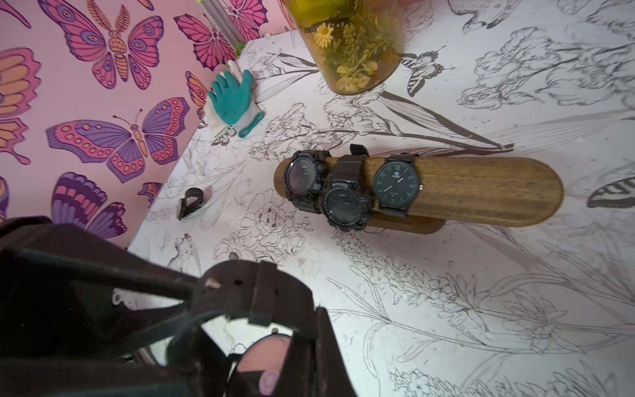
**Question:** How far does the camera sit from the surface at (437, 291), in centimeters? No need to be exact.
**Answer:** 23 centimeters

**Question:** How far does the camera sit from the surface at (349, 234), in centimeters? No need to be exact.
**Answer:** 30 centimeters

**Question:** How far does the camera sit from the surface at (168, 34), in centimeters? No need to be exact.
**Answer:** 58 centimeters

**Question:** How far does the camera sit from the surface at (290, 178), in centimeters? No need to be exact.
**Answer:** 25 centimeters

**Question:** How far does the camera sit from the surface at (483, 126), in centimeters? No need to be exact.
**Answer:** 27 centimeters

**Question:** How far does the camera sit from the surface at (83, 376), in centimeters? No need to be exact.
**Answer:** 6 centimeters

